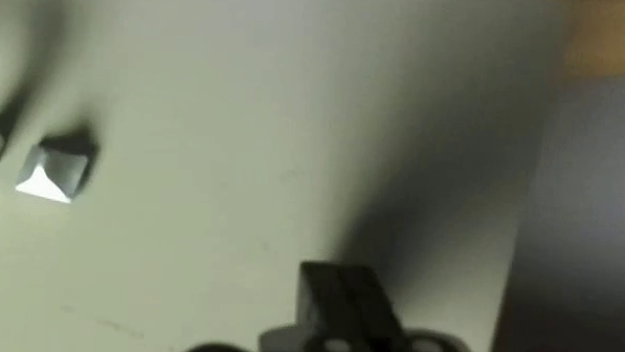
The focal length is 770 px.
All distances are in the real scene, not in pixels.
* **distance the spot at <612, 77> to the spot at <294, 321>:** 101.8 cm
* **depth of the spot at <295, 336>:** 14.3 cm
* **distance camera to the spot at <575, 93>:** 110.1 cm
